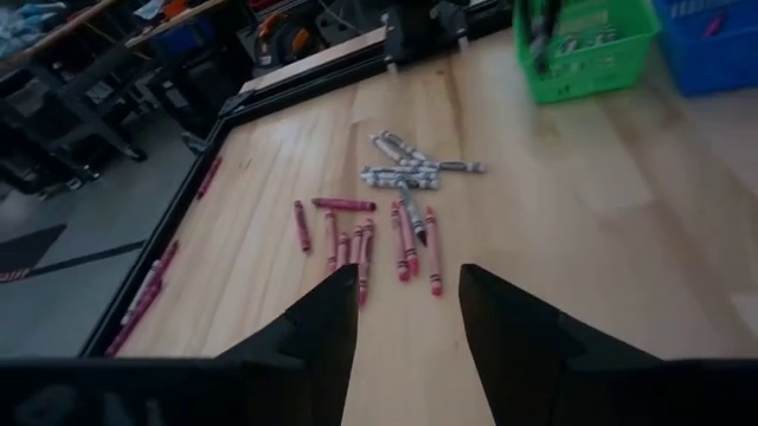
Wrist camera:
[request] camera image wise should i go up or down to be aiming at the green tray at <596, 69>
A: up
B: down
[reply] A
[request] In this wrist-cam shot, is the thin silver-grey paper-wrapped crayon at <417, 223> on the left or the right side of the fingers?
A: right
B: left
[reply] A
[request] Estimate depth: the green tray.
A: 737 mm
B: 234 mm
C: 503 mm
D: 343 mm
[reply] D
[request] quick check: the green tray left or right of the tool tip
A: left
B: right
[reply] B
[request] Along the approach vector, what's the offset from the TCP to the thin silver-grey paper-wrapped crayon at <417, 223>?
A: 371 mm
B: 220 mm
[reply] B
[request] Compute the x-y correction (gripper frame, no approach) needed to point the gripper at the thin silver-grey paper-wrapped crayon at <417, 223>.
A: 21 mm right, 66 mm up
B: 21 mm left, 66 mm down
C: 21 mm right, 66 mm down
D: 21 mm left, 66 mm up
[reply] C
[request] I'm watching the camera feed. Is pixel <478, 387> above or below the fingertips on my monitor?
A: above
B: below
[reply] B
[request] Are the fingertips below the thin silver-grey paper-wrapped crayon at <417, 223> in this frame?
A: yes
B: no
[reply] A
